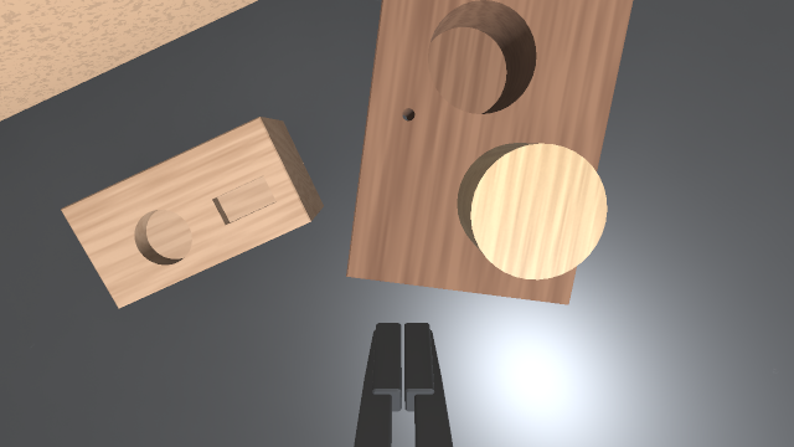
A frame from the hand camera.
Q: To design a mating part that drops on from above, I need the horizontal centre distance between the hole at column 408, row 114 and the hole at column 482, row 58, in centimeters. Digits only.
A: 3.1
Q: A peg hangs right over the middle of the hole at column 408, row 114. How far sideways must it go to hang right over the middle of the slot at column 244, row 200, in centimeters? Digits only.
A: 6.6
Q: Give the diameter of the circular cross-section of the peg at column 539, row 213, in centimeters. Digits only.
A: 4.2
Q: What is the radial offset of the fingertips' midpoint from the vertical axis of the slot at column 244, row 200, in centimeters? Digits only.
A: 6.5
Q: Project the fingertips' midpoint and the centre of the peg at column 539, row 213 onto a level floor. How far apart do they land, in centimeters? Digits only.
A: 5.4
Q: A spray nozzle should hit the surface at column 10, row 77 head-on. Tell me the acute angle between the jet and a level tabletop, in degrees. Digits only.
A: 0
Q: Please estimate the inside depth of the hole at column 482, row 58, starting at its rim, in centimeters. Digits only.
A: 3.9
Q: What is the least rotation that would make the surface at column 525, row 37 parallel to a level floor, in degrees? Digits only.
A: 90
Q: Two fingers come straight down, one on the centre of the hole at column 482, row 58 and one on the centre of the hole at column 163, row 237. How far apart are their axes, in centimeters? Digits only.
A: 12.9
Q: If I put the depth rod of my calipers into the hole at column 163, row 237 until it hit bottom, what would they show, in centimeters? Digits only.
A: 0.9
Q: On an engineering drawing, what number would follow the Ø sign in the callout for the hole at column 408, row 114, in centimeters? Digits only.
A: 0.4
